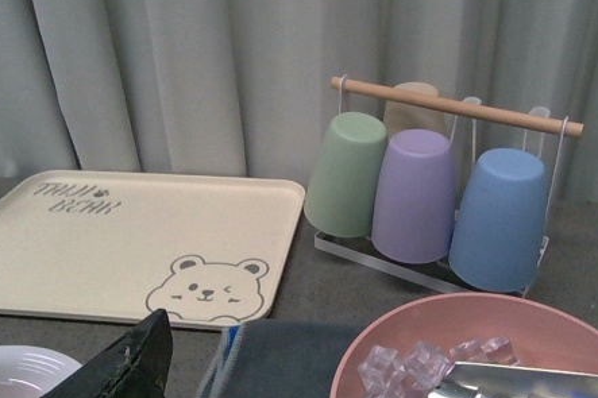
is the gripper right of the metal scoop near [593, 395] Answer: No.
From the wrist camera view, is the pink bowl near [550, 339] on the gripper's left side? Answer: No.
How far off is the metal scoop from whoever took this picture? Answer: 12.2 inches.
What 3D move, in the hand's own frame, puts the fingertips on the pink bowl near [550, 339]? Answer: Right by 5.6 inches; down by 8.0 inches; forward by 8.0 inches.
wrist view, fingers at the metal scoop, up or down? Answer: Down.
